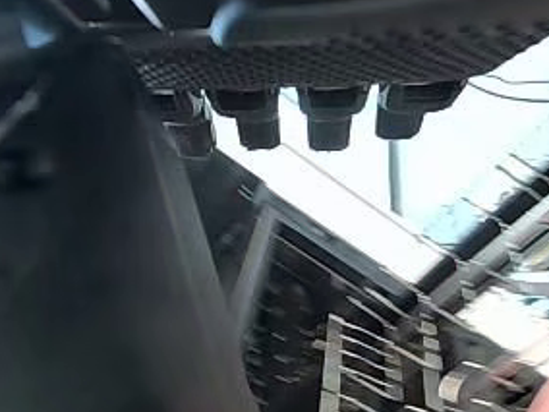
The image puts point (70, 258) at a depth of 55 mm.
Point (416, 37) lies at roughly 67 mm from the camera.
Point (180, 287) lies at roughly 62 mm from the camera.
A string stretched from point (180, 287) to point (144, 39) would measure 27 mm.
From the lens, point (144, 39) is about 65 mm away.
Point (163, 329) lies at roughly 61 mm from the camera.
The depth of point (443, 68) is 75 mm.
